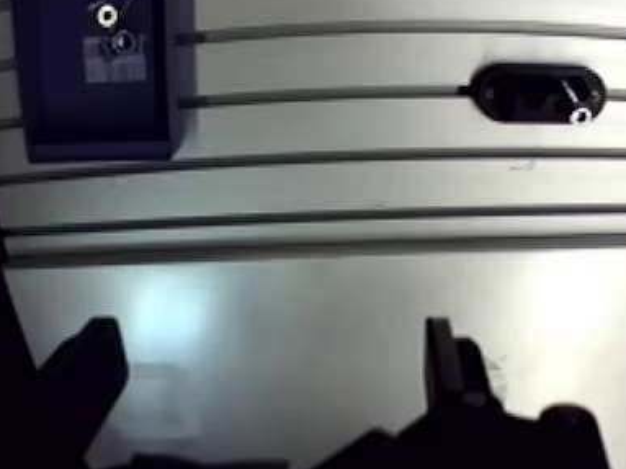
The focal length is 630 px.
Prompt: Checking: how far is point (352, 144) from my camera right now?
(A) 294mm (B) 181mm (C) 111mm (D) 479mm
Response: (D) 479mm

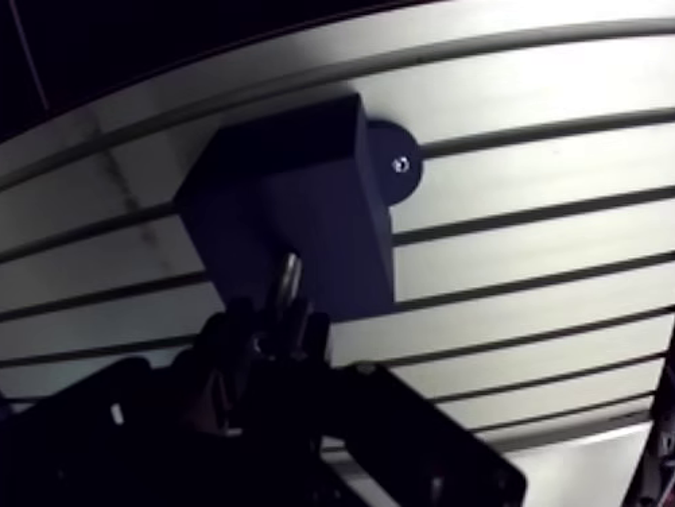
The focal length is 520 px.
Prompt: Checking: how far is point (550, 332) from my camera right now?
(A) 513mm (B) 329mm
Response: (B) 329mm

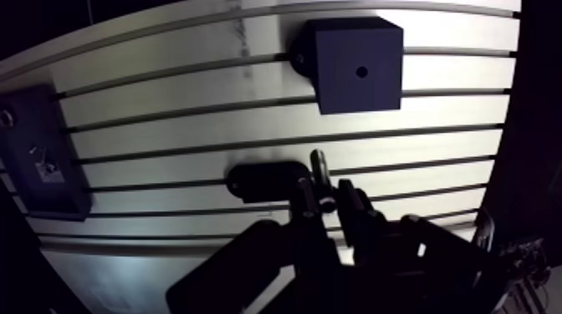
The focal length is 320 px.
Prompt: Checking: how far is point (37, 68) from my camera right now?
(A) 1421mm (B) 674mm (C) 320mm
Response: (C) 320mm

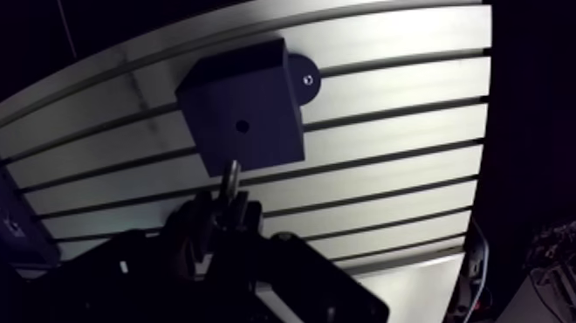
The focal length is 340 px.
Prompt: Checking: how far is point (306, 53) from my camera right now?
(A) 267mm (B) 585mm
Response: (A) 267mm

